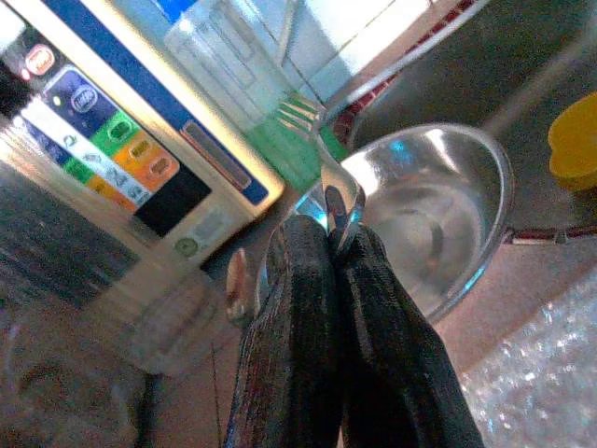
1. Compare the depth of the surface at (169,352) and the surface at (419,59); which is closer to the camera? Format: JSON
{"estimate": "surface at (169,352)"}
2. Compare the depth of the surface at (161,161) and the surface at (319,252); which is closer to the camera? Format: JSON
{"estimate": "surface at (319,252)"}
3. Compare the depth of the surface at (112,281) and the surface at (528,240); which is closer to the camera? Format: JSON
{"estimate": "surface at (528,240)"}
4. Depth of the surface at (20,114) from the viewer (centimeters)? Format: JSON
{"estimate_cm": 26.3}
